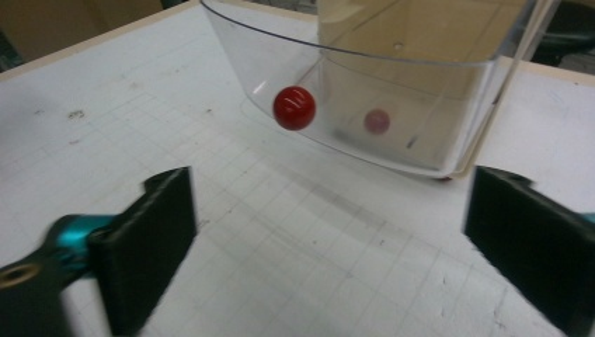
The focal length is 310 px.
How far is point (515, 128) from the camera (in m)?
0.270
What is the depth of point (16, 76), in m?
0.424
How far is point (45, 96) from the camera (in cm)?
37.6
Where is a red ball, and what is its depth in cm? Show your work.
Position in the image: (293, 107)
Opposite edges: (272, 108), (315, 108)
Size in pixels = 315 − 272 = 43 px
Actual size ≈ 1.6 cm
Distance from the camera = focal length × actual size ÷ size in pixels = 310 × 1.6 ÷ 43 = 11.5 cm
